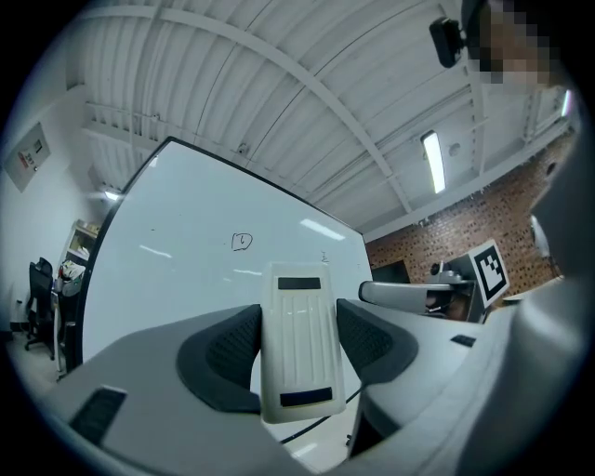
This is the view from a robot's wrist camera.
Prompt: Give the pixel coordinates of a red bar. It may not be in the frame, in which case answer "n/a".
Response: n/a

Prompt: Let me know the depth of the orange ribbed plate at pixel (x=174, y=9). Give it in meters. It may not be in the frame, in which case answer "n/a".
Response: n/a

